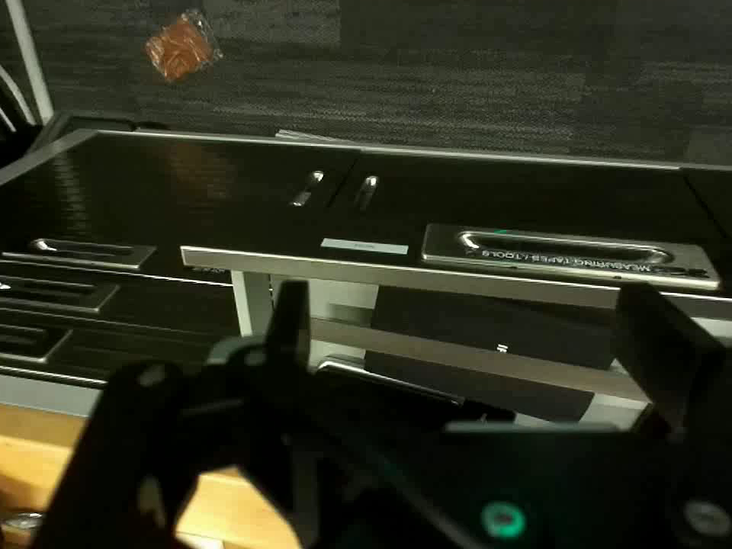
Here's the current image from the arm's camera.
what depth is the point at (19, 28) at -> about 1.41m
what depth is the point at (623, 24) at -> about 1.08m
what depth is the point at (294, 146) at -> about 1.20m
what depth is the point at (653, 458) at -> about 0.08m
what depth is the point at (72, 477) at -> about 0.08m
what depth is the point at (80, 136) at -> about 1.36m
Is the point at (334, 80) less than 2m from the camera? Yes or no? -> yes
How far would I have to move to get from the point at (72, 477) to the point at (19, 28) in a straight line? -> about 1.70m
